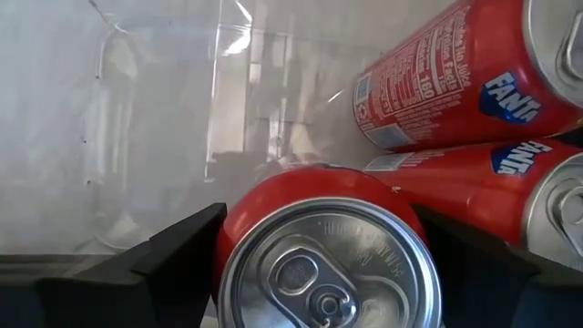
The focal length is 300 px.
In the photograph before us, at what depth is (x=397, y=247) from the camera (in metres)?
0.076

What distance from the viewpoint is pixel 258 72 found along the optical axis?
20.3 centimetres

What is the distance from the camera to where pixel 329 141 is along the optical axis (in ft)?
0.702

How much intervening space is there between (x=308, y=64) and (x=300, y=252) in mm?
167

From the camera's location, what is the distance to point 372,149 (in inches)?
8.68

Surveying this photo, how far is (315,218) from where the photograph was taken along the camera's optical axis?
75mm

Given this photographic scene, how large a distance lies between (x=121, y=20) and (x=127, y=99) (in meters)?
0.050

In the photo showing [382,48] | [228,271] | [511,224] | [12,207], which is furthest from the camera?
[382,48]

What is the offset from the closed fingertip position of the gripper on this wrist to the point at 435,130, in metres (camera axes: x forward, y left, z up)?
(0.039, -0.062, 0.037)

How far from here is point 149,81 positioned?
0.187 metres

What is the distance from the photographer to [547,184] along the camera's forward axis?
95mm

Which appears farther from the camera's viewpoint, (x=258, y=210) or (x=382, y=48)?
(x=382, y=48)

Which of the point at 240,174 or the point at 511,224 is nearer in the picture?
the point at 511,224

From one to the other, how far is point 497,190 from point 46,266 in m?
0.231

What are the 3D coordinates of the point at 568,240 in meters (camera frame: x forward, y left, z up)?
(0.094, -0.089, -0.024)

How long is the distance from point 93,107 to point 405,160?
7.45 inches

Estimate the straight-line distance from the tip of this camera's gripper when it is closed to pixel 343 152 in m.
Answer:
0.114

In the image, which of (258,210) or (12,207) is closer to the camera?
(258,210)

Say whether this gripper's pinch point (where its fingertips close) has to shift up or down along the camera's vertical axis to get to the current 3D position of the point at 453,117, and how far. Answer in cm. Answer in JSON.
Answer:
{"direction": "up", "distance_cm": 4.1}

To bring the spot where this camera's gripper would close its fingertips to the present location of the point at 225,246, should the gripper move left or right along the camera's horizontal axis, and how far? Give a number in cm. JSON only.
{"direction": "left", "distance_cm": 2.9}

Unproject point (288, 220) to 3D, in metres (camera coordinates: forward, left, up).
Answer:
(0.075, 0.001, -0.014)

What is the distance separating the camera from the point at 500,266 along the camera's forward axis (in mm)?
63

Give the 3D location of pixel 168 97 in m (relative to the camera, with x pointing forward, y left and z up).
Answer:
(0.190, 0.081, 0.045)

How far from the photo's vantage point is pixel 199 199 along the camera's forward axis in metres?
0.194

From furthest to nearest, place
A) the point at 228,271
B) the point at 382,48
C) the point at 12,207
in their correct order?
the point at 382,48 → the point at 12,207 → the point at 228,271

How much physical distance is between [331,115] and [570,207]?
144 mm

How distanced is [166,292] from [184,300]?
1.1cm
